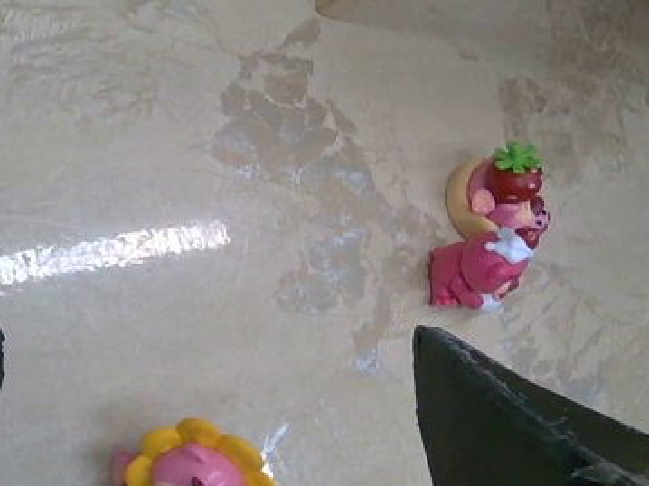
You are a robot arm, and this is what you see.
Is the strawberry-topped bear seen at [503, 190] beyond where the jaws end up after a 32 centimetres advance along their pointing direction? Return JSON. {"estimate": false}
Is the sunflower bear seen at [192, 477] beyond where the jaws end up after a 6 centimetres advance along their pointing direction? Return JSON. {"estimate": false}
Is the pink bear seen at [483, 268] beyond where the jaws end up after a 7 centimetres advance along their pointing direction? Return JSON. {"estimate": true}
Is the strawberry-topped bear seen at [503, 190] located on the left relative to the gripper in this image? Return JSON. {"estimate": false}
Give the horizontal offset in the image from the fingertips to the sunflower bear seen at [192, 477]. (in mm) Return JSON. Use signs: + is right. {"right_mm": -11}
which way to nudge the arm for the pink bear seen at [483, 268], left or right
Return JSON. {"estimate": "right"}
